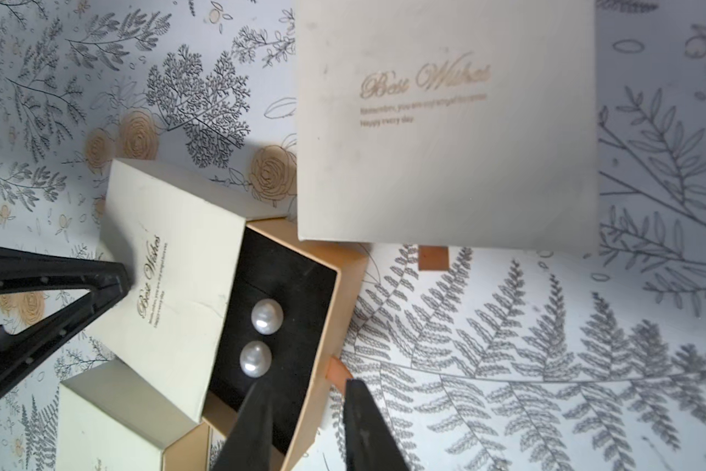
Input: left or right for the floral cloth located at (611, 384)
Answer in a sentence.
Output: The lateral correction needed for the floral cloth located at (611, 384) is to the right.
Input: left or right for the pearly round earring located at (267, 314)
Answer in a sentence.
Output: The lateral correction needed for the pearly round earring located at (267, 314) is to the left.
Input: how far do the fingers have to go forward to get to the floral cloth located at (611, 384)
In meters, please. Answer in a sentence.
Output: Only counting the approach direction, the floral cloth located at (611, 384) is forward of the fingertip plane by 0.021 meters.
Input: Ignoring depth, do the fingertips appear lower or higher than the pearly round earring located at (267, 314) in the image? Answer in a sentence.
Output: The fingertips are lower in the image.
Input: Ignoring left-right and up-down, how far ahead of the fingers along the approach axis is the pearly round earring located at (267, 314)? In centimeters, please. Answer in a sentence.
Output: In the pointing direction, the distance still to close between the jaws and the pearly round earring located at (267, 314) is 5.4 centimeters.
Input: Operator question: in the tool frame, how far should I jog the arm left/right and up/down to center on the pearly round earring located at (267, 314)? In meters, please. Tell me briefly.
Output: Move 0.016 meters to the left and 0.024 meters down.
